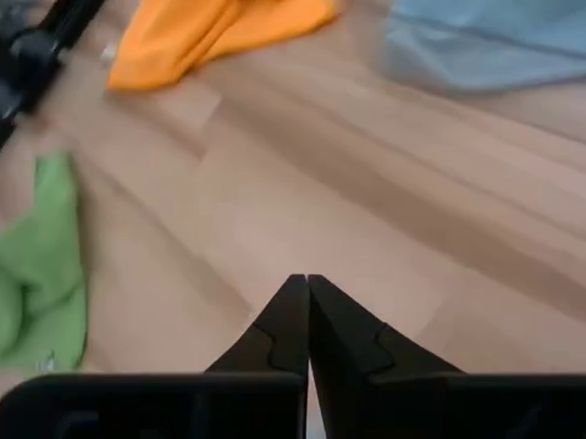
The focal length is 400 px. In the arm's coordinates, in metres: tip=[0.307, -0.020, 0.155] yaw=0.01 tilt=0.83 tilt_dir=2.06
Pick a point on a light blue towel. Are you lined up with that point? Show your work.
Light blue towel: at (534, 42)
Going straight down, the gripper lands at: (411, 332)
Gap right in the picture: about 0.102 m
Gap up in the picture: about 0.179 m
Picture right, in the arm's axes = (cos(yaw), sin(yaw)) = (cos(0.01), sin(0.01)) = (1.000, 0.010)
Picture up, in the arm's axes = (-sin(yaw), cos(yaw)) = (-0.010, 1.000)
Move = gap right * picture right + gap up * picture up = 0.102 * (1.000, 0.010) + 0.179 * (-0.010, 1.000) = (0.100, 0.180) m
New position = tip + move = (0.307, -0.020) + (0.100, 0.180) = (0.407, 0.160) m
Distance to move = sqrt(0.100^2 + 0.180^2) = 0.206 m
Lined up (within 0.02 m)? 0.206 >= 0.02, so no
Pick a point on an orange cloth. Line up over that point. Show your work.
Orange cloth: at (183, 32)
Going straight down, the gripper lands at: (411, 332)
Gap right in the picture: about -0.188 m
Gap up in the picture: about 0.308 m
Picture right, in the arm's axes = (cos(yaw), sin(yaw)) = (cos(0.01), sin(0.01)) = (1.000, 0.010)
Picture up, in the arm's axes = (-sin(yaw), cos(yaw)) = (-0.010, 1.000)
Move = gap right * picture right + gap up * picture up = -0.188 * (1.000, 0.010) + 0.308 * (-0.010, 1.000) = (-0.191, 0.306) m
New position = tip + move = (0.307, -0.020) + (-0.191, 0.306) = (0.116, 0.286) m
Distance to move = sqrt((-0.191)^2 + 0.306^2) = 0.361 m
Lined up to begin with (within 0.02 m)? 0.361 >= 0.02, so no
